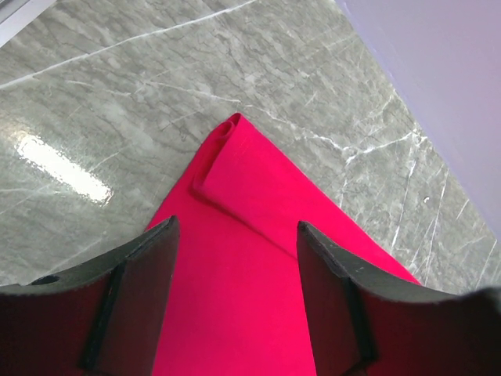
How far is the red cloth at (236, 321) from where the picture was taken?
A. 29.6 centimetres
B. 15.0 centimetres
A.
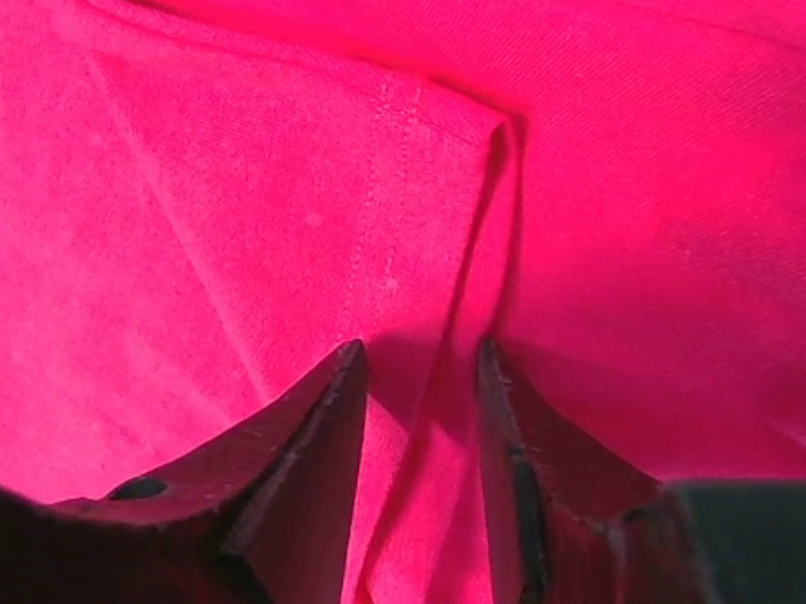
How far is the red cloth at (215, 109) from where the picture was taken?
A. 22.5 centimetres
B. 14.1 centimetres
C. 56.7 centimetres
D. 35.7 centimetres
B.
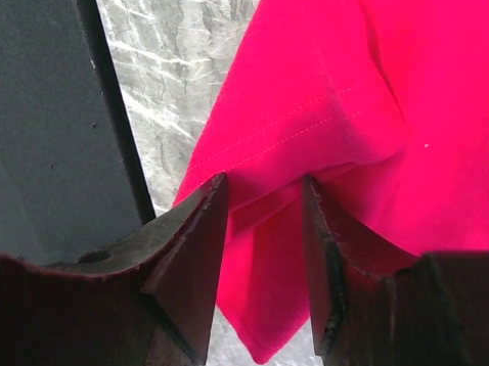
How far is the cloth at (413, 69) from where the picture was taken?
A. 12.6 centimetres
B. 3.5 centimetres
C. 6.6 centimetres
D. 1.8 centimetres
A.
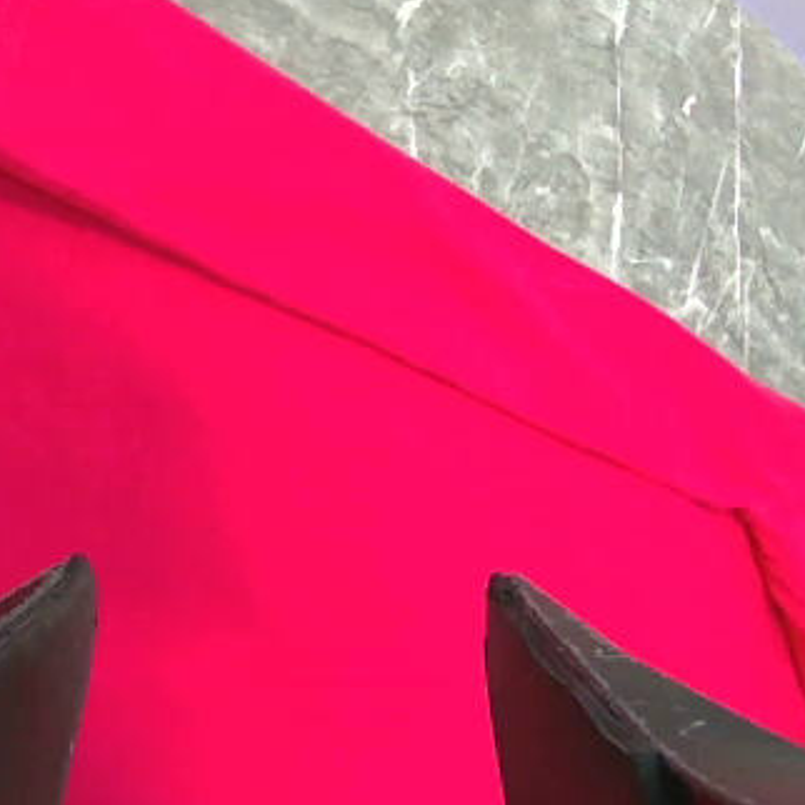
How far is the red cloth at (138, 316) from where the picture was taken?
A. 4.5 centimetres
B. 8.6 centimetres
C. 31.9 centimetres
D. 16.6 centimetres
C.
